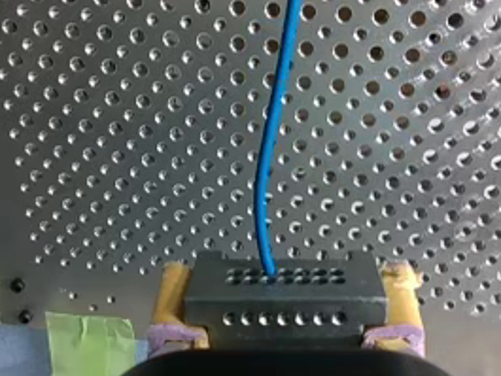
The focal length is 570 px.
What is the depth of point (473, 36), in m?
0.312
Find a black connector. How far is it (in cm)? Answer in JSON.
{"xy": [284, 299], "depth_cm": 11.9}
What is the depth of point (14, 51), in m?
0.350
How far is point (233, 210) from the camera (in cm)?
38.4
